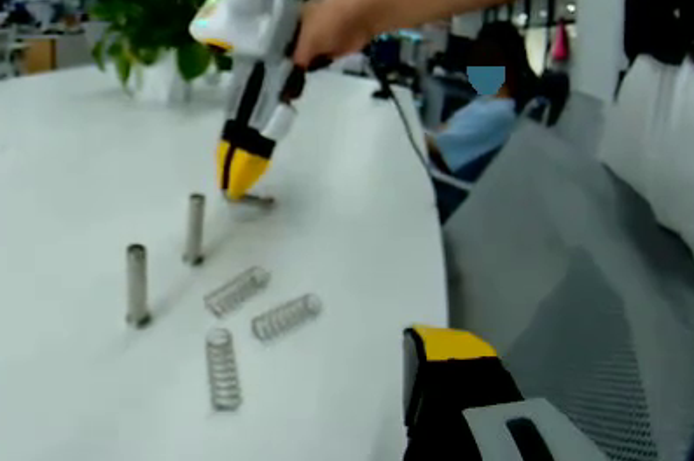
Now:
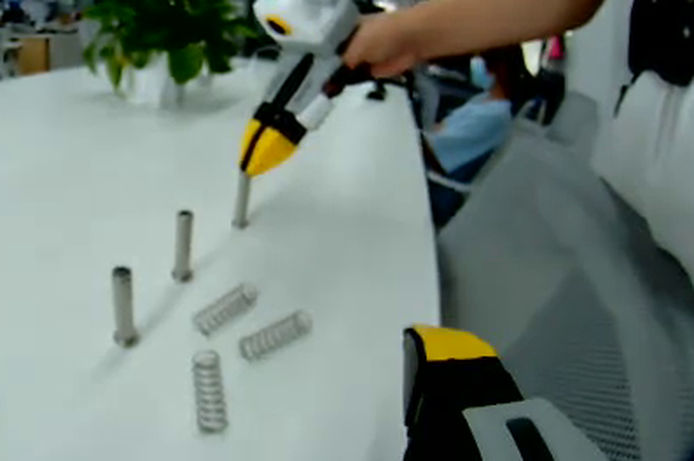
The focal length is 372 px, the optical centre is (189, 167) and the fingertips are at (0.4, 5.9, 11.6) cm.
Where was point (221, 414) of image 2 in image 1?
[234, 391]
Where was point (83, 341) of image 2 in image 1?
[93, 323]
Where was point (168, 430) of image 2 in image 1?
[180, 409]
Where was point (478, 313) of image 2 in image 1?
[485, 305]
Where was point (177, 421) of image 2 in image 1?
[189, 400]
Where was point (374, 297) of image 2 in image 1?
[381, 284]
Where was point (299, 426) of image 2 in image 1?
[311, 405]
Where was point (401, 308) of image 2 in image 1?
[408, 293]
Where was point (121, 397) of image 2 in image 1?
[133, 375]
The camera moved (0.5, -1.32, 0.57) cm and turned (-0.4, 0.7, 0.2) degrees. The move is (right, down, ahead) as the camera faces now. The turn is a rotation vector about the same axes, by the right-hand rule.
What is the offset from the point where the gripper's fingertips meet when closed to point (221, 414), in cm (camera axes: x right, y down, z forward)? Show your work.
In image 1: (234, 391)
Lens distortion: too large to triangulate
Estimated depth ≈ 17.1 cm
Right of the camera ≈ 1.8 cm
Down from the camera ≈ 13.6 cm
From the fingertips = (right, down, depth) − fingertips = (1.8, 13.6, 17.1) − (0.4, 5.9, 11.6) = (1.4, 7.7, 5.5) cm
Would the fingertips close on that exact spot? no
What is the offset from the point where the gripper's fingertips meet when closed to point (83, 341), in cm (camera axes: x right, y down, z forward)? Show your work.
In image 1: (93, 323)
Lens distortion: too large to triangulate
Estimated depth ≈ 21.5 cm
Right of the camera ≈ -6.9 cm
Down from the camera ≈ 11.3 cm
From the fingertips = (right, down, depth) − fingertips = (-6.9, 11.3, 21.5) − (0.4, 5.9, 11.6) = (-7.3, 5.4, 9.9) cm
Would the fingertips close on that exact spot? no
